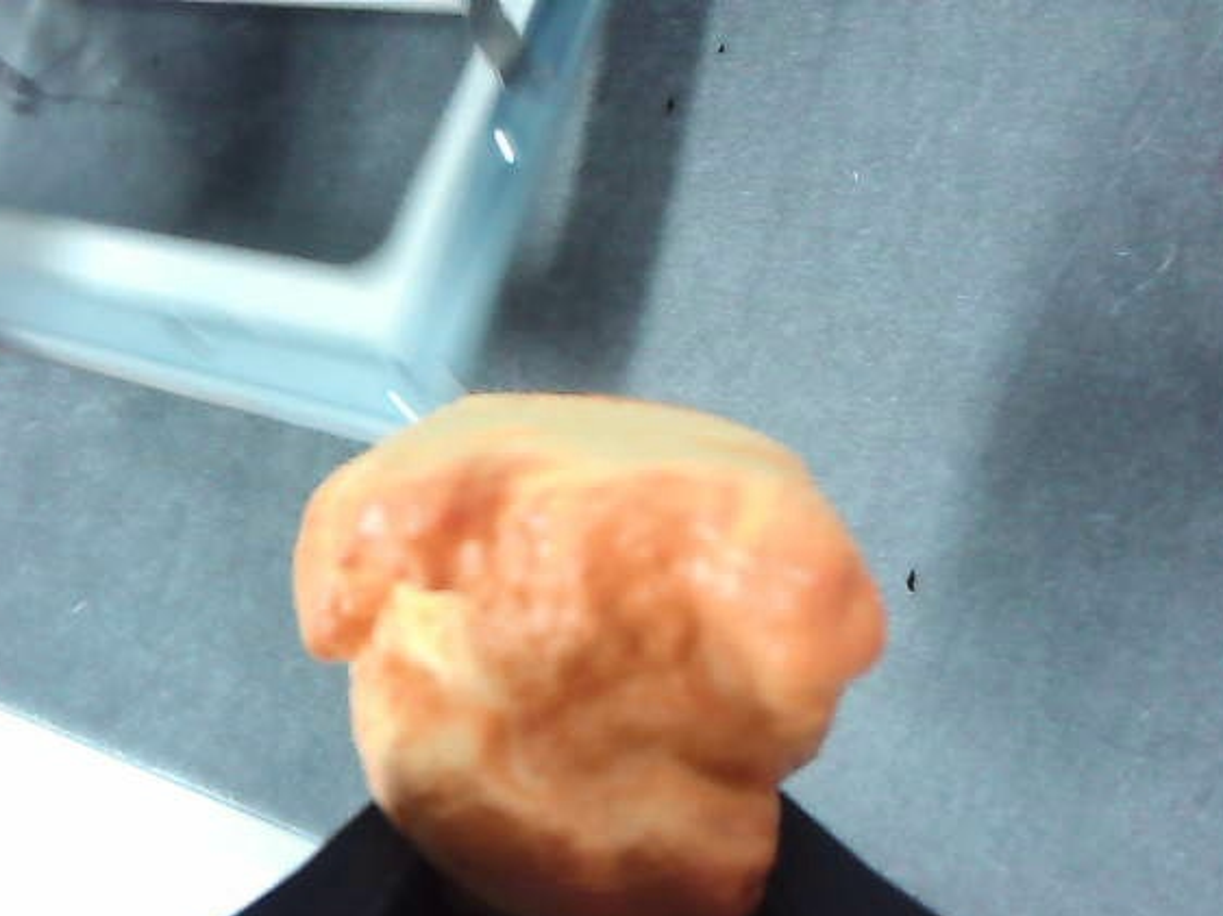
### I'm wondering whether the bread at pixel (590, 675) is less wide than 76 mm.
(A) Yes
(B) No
(A) Yes

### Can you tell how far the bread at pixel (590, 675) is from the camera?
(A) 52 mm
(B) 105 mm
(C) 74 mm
(C) 74 mm

